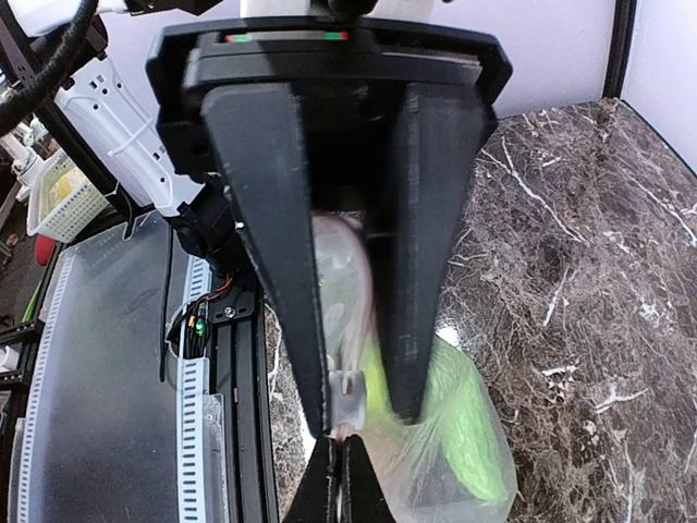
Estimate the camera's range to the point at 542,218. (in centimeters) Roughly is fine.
approximately 44 cm
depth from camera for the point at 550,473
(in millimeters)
approximately 279 mm
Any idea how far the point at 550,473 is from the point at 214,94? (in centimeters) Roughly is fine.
approximately 39 cm
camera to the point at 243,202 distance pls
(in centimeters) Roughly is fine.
approximately 7 cm
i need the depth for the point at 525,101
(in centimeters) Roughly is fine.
approximately 59 cm
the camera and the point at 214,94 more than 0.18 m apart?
no
